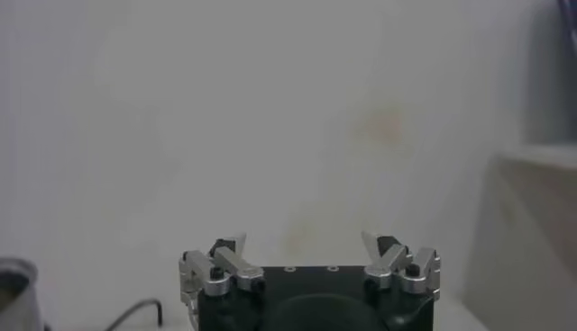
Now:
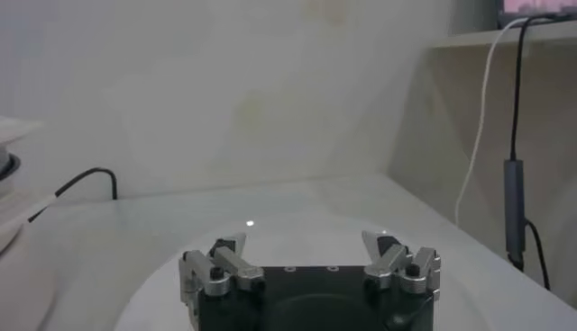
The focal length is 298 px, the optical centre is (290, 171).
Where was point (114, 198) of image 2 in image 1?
[160, 324]
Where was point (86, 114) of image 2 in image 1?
[138, 242]
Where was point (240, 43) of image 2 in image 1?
[287, 167]
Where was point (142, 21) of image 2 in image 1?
[193, 154]
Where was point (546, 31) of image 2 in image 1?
out of view
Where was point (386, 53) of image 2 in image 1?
[449, 164]
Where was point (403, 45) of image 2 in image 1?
[468, 154]
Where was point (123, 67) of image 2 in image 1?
[174, 197]
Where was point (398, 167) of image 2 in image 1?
[476, 290]
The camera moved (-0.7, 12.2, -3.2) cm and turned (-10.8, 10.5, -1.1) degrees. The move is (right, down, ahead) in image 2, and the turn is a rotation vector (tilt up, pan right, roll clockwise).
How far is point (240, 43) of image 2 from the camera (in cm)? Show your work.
In image 1: (287, 167)
Lens distortion: small
With the camera's turn undone = (287, 167) rotated by (10.8, -10.5, 1.1) degrees = (231, 109)
Disparity in y = 109 - 43 = 66 px
Pixels from centre = 109 - 171 = -62 px
Depth = (focal length * move down - pixels from centre * move ahead) / disparity = (298 * 12.2 - (-62) * (-3.2)) / 66 = (3635.6 - 198.4) / 66 = 3437.2 / 66 = 52.1 cm
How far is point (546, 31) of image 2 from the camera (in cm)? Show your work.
In image 1: out of view, so can't triangulate
Depth by eye ≈ 36.4 cm
